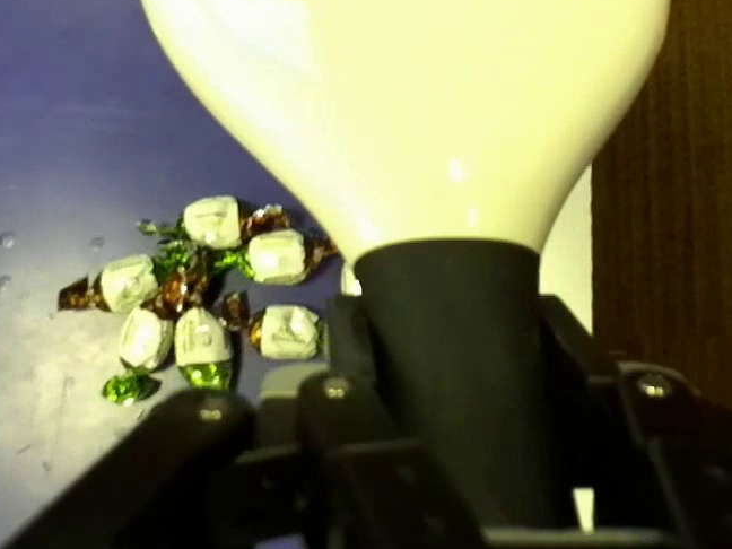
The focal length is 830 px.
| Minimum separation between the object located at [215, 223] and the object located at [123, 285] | 1.8 centimeters |
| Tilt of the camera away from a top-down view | 5° |
